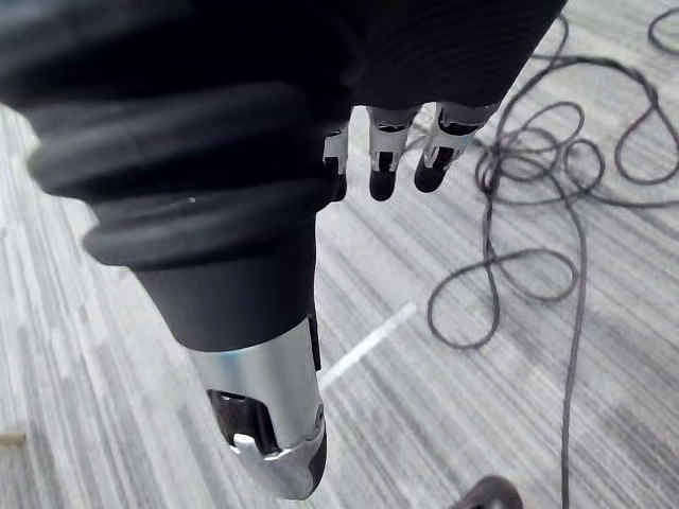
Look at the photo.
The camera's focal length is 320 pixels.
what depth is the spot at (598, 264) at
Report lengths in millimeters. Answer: 449 mm
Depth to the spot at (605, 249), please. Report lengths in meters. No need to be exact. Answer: 0.45 m
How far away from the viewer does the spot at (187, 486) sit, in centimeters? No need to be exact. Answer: 51 cm
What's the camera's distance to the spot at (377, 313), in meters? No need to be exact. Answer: 0.53 m
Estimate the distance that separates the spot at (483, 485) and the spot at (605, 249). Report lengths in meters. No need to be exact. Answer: 0.36 m
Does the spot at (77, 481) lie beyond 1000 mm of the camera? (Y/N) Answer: N
